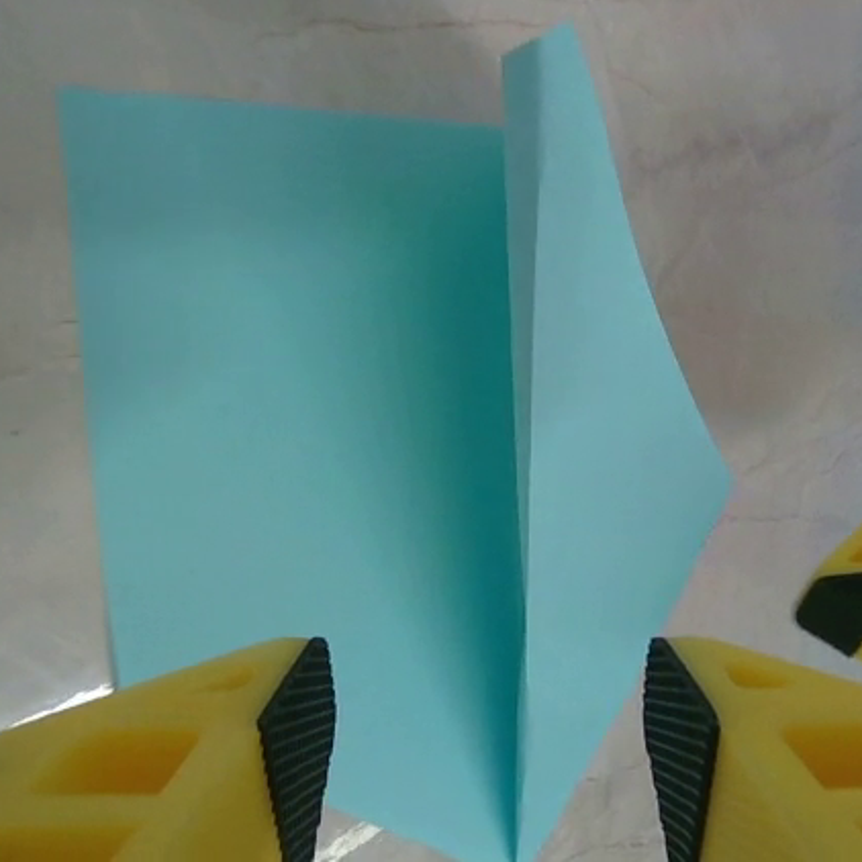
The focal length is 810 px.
the depth at the paper plane at (309, 393) (meters)? No need to be exact.
approx. 0.14 m
Alignment to the paper plane at (309, 393), two components please: lateral and vertical. In meters, please. No need to be exact.
left 0.03 m / up 0.01 m
